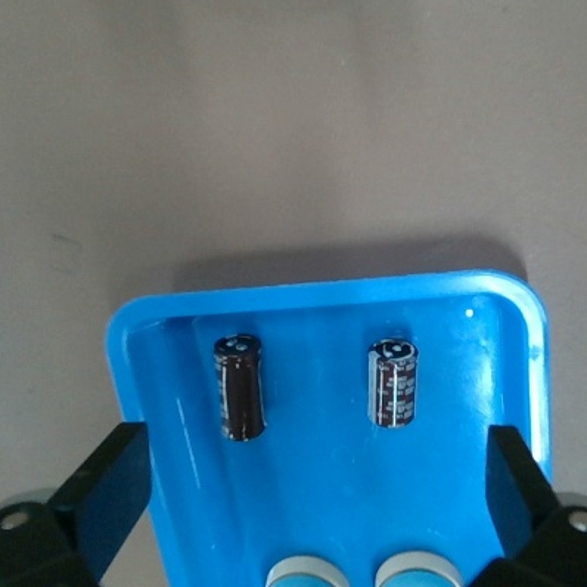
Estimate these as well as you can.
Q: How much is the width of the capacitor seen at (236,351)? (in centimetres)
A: 2.5
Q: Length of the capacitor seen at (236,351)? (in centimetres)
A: 6.6
